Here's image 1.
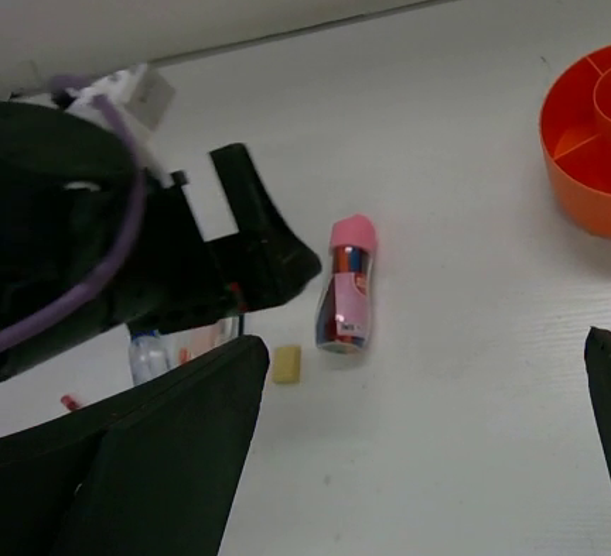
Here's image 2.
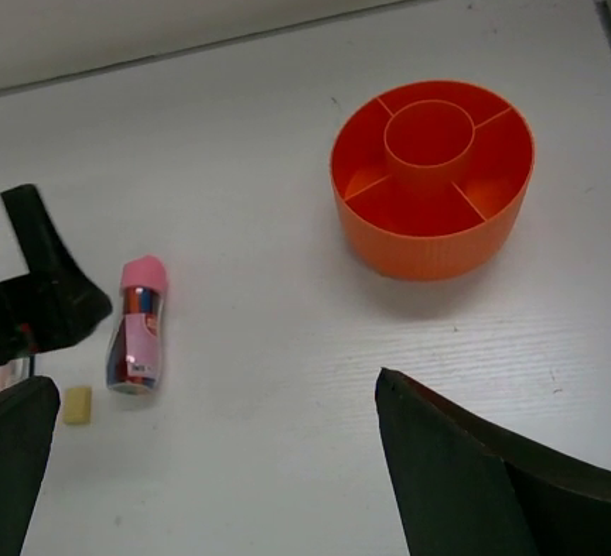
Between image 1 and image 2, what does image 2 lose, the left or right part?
left
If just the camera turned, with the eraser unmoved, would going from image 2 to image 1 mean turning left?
yes
